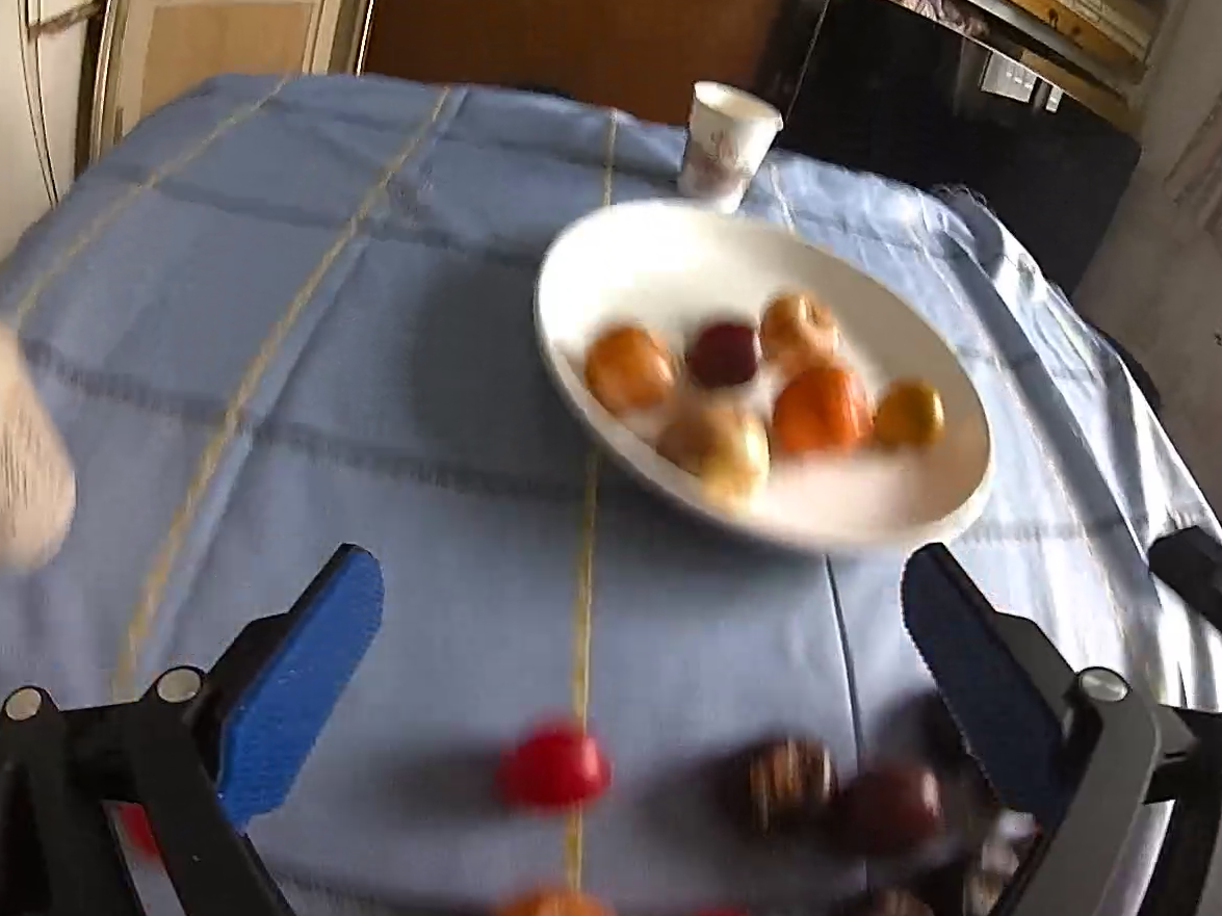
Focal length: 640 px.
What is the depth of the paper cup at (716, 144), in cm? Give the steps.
True size ~ 6.1 cm
Edges: (688, 130), (759, 166)
Size in pixels = sqrt((759 - 688)**2 + (166 - 130)**2) = 80 px
Depth = focal length * true size / size in pixels = 640 * 6.1 / 80 = 48.8 cm
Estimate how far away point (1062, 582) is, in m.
0.292
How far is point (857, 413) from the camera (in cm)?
28.4
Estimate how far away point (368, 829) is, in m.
0.142
